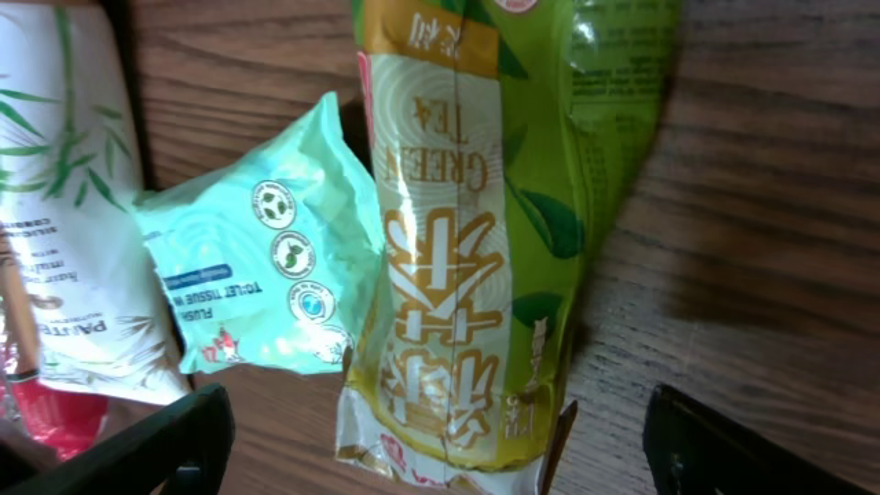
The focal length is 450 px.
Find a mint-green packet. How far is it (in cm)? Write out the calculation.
Position in the image: (264, 234)
Opposite edges: (243, 158), (305, 372)
Size in the image = √((305 − 243)² + (372 − 158)²) = 223 px
Physical size ≈ 6.9 cm
Depth = focal length × physical size ÷ size in the image = 450 × 6.9 ÷ 223 = 13.9 cm
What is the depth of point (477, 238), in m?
0.072
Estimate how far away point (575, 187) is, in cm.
7.8
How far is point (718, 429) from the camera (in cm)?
7.2
